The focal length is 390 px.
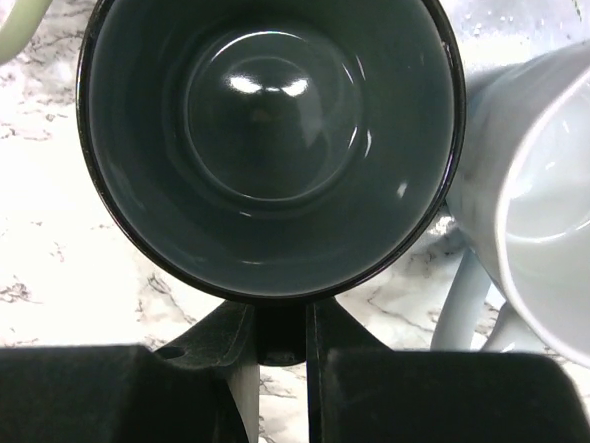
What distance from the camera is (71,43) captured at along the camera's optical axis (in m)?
0.188

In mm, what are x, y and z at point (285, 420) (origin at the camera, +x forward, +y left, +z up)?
(233, 6, -120)

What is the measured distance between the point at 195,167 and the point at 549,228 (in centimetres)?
15.8

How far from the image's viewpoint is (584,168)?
0.546ft

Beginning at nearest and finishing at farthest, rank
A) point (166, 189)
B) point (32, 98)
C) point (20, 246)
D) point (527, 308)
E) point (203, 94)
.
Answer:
1. point (527, 308)
2. point (166, 189)
3. point (203, 94)
4. point (32, 98)
5. point (20, 246)

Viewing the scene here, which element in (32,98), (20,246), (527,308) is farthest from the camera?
(20,246)

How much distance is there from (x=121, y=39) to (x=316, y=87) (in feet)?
0.265

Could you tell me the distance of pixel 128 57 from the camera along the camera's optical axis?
11.4 centimetres

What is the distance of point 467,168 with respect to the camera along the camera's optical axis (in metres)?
0.119

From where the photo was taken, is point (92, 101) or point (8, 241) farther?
point (8, 241)

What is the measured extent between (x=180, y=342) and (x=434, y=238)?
14.0cm

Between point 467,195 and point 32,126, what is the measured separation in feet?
0.690

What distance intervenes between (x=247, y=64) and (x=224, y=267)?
0.296 ft

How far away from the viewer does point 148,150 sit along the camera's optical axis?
127mm

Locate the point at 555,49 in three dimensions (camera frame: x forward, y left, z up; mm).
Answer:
(156, -105, 69)

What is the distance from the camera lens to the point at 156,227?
0.112 meters

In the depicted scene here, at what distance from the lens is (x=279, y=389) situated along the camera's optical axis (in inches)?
8.93

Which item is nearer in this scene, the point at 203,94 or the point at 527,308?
the point at 527,308

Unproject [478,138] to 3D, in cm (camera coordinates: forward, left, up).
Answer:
(11.5, -5.4, 2.5)

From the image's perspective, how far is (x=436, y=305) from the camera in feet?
0.643

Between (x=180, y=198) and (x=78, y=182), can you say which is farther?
(x=78, y=182)

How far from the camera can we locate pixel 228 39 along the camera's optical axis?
0.155 metres

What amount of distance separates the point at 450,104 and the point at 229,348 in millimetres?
81
